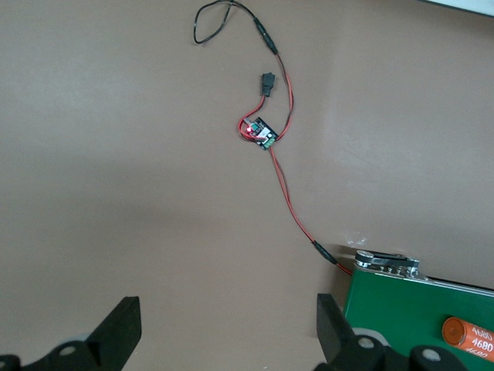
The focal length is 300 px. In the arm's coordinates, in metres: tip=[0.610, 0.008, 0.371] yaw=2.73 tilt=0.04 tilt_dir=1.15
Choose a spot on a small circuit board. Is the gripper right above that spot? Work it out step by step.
Small circuit board: pixel (261, 132)
Going straight down, the gripper lands at: (244, 195)
Offset right in the picture ~ 0.033 m
Offset up in the picture ~ 0.110 m
Picture right, in the arm's axes = (cos(yaw), sin(yaw)) = (cos(2.73), sin(2.73)) = (-0.916, 0.400)
Picture up, in the arm's axes = (-sin(yaw), cos(yaw)) = (-0.400, -0.916)
Move = offset right * picture right + offset up * picture up = 0.033 * (-0.916, 0.400) + 0.110 * (-0.400, -0.916) = (-0.074, -0.088) m
Target = tip + move = (0.610, 0.008) + (-0.074, -0.088) = (0.536, -0.080) m
Distance to move = sqrt((-0.074)**2 + (-0.088)**2) = 0.115 m
Lined up (within 0.02 m)? 0.115 >= 0.02, so no
